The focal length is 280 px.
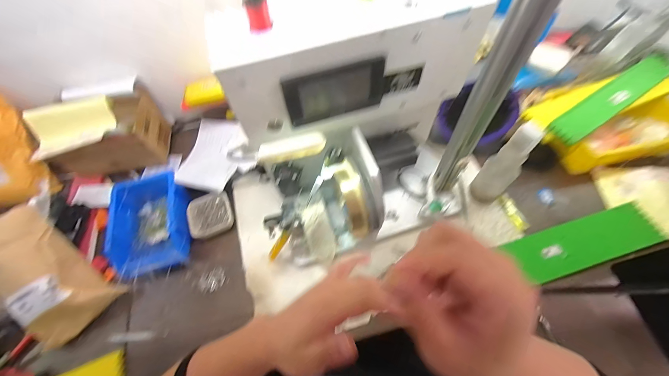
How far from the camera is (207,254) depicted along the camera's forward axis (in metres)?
0.556

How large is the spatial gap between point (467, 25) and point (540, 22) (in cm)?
9.4

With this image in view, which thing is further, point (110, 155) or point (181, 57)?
point (181, 57)

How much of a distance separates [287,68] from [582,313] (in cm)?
144.5

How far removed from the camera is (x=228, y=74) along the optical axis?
0.312 metres

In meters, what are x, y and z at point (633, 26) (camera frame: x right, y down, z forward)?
(0.753, -0.409, 0.713)

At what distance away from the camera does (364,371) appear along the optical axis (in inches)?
20.90

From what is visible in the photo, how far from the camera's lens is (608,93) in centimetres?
56.8

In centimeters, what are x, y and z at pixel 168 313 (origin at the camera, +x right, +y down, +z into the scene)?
(-29.7, 22.5, 50.7)

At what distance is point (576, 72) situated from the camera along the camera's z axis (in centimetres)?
65.6

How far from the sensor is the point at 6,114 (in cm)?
58.3

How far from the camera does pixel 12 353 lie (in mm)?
473

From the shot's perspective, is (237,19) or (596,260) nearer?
(237,19)

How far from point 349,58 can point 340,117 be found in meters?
0.087

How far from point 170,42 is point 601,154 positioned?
36.02 inches

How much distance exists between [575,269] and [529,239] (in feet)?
0.266

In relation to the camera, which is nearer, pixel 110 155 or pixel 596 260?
pixel 596 260

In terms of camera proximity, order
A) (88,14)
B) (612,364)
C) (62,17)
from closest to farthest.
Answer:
(62,17)
(88,14)
(612,364)

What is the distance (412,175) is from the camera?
0.599m

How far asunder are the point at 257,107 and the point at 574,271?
59.0cm

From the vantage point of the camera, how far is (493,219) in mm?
563

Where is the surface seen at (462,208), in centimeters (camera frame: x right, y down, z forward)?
(24.9, 4.1, 55.0)

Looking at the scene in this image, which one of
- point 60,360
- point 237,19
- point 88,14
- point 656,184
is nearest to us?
point 237,19
